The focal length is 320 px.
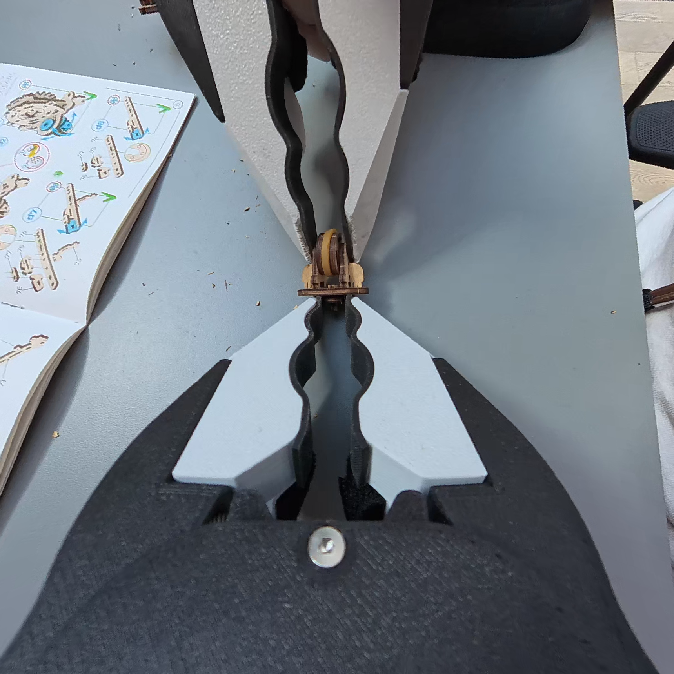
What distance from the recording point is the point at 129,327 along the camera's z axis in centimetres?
15.6

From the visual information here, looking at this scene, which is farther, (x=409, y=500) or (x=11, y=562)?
(x=11, y=562)

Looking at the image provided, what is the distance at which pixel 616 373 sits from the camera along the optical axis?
14.4 cm

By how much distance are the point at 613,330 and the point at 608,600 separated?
0.462ft

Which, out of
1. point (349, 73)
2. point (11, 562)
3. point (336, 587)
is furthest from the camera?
point (11, 562)

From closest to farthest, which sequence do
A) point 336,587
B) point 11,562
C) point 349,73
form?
point 336,587 < point 349,73 < point 11,562

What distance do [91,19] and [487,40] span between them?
268mm

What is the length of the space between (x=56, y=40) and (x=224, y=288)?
0.228 m

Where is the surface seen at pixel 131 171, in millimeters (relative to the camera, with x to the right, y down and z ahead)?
(-117, -94, 176)

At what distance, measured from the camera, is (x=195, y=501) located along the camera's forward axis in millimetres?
61

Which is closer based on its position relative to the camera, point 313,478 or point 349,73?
point 349,73

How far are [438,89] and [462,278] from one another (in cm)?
12.6

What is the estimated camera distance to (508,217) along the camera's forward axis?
0.166 meters

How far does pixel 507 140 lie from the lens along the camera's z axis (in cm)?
17.8

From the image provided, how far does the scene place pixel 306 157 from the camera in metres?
0.179

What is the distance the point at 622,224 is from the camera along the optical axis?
16.2 centimetres

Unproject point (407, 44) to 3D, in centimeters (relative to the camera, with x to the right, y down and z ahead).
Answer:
(2.2, -9.2, 9.6)

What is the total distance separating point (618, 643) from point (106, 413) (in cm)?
17.7

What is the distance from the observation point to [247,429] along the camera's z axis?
0.075 metres

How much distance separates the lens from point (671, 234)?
0.563 feet

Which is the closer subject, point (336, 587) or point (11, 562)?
point (336, 587)

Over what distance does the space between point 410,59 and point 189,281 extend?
0.434 feet

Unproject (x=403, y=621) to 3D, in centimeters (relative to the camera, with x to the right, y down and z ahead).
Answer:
(0.9, 3.8, 4.4)
